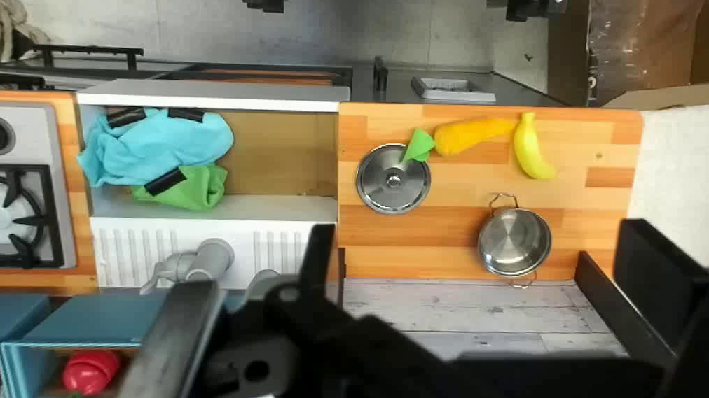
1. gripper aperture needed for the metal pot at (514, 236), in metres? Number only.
0.095
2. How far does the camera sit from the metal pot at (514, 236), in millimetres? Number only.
699
